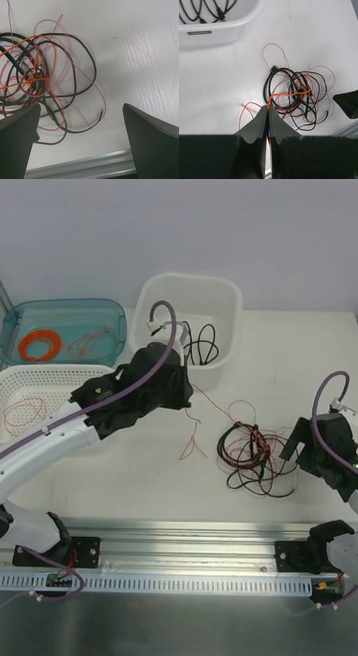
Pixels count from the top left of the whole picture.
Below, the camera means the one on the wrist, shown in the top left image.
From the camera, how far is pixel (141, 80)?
around 8.9 inches
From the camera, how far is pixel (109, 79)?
around 9.2 inches
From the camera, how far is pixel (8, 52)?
around 9.7 inches
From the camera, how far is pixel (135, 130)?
around 4.7 inches
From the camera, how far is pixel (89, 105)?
around 9.7 inches
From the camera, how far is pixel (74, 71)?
around 9.4 inches
